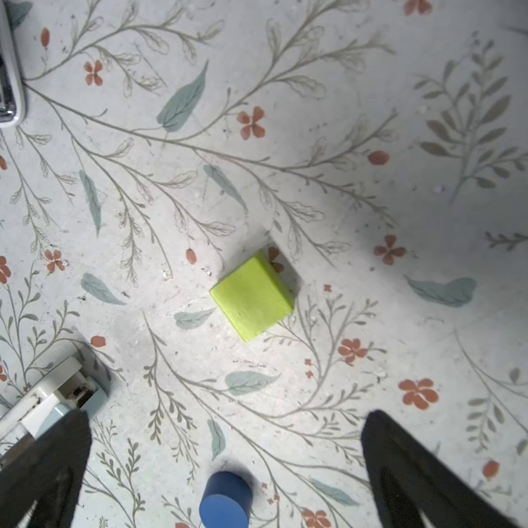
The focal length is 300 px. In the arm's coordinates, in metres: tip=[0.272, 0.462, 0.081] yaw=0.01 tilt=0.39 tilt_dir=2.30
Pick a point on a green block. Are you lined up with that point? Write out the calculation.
Green block: at (252, 295)
Where the gripper would land: (257, 334)
Offset right in the image ≈ 0.000 m
Offset up in the image ≈ 0.025 m
Image right, in the arm's axes = (cos(yaw), sin(yaw)) = (cos(0.01), sin(0.01)) = (1.000, 0.010)
Image up, in the arm's axes = (-sin(yaw), cos(yaw)) = (-0.010, 1.000)
Move = offset right · image right + offset up · image up = 0.000 · (1.000, 0.010) + 0.025 · (-0.010, 1.000) = (0.000, 0.025) m
Goal = tip + move = (0.272, 0.462) + (0.000, 0.025) = (0.272, 0.487) m
Length of the move = √(0.000² + 0.025²) = 0.025 m
Lined up (within 0.02 m)? 0.025 ≥ 0.02, so no
